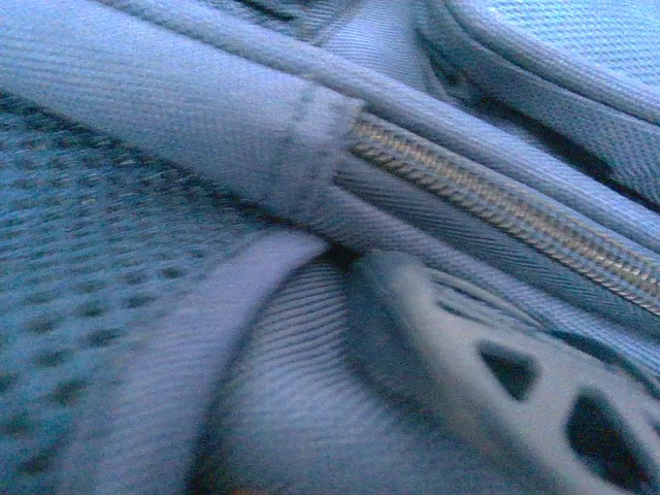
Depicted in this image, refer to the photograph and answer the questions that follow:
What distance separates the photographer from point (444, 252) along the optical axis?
0.080 m

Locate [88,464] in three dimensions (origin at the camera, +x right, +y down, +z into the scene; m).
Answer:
(-0.026, 0.024, 0.044)

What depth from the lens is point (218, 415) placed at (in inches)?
2.18

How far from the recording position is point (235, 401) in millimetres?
55

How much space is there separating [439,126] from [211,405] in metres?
0.092

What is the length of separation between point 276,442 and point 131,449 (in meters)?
0.018

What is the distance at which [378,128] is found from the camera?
0.108 meters

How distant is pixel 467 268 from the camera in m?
0.080

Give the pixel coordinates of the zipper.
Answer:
[495,201]

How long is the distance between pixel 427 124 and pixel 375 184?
2.2 cm

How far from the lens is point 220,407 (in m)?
0.055

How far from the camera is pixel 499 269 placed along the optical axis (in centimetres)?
8.0

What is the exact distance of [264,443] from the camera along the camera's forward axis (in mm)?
53

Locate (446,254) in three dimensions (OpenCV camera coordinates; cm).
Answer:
(2.3, 0.2, 8.0)
